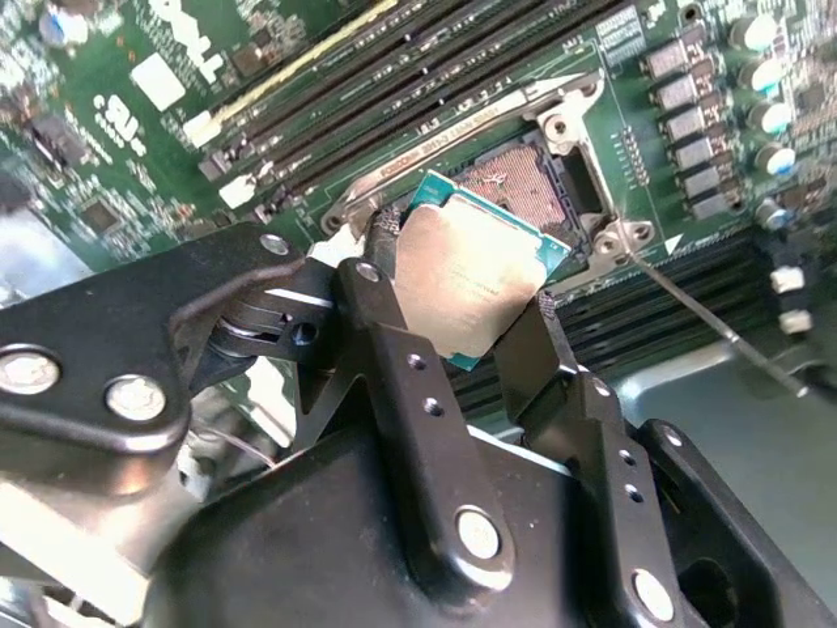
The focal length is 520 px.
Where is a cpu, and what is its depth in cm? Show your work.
Location: (467, 271)
Endpoints: (396, 239), (522, 311)
Apparent size = √((522 − 396)² + (311 − 239)²) = 145 px
Actual size ≈ 4.3 cm
Depth = focal length × actual size ÷ apparent size = 520 × 4.3 ÷ 145 = 15.4 cm
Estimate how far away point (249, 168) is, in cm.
16.5
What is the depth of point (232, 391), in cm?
23.6
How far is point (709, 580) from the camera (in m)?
0.09
